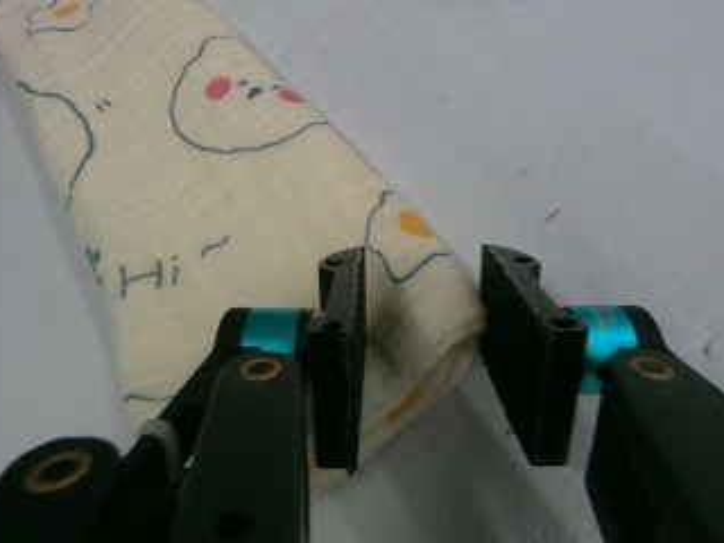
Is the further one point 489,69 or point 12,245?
point 12,245

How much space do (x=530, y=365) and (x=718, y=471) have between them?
0.088 feet

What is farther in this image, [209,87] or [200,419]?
[209,87]

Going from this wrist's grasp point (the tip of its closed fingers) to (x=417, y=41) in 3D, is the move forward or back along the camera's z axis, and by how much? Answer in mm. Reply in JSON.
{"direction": "forward", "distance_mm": 43}

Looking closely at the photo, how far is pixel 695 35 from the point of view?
0.128m

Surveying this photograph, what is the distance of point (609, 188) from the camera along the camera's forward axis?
4.55 inches

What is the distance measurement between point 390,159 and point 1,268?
0.131 metres

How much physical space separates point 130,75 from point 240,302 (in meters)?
0.103

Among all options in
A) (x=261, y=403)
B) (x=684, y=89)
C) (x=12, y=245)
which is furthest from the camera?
(x=12, y=245)

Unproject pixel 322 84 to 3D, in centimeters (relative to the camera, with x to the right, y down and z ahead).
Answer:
(-1.3, -6.0, 15.8)

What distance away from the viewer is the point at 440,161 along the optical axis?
13.2 centimetres

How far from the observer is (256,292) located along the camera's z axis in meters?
0.109

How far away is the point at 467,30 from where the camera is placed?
15.1 centimetres

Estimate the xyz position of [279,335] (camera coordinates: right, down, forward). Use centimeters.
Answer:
(-1.3, 1.0, 7.9)

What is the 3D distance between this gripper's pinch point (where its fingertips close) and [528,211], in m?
0.037

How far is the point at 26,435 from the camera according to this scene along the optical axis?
13.0cm

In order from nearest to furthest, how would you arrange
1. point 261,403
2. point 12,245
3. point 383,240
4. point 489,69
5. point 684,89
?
point 261,403 < point 383,240 < point 684,89 < point 489,69 < point 12,245

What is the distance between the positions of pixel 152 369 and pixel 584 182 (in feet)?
0.358

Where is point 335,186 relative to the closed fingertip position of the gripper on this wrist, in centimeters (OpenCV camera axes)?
(-1.7, -2.6, 0.3)

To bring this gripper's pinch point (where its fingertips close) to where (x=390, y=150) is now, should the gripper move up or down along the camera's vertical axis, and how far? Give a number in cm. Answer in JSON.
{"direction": "up", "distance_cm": 4.1}

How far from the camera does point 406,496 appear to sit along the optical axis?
0.098 m

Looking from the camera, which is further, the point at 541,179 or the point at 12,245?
the point at 12,245

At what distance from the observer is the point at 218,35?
0.162m

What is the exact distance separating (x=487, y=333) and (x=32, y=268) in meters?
0.145

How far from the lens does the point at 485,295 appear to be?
0.302 ft

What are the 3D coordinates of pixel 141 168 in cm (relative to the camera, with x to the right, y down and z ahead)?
(-6.4, -3.0, 14.3)

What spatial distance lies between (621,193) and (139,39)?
0.160 m
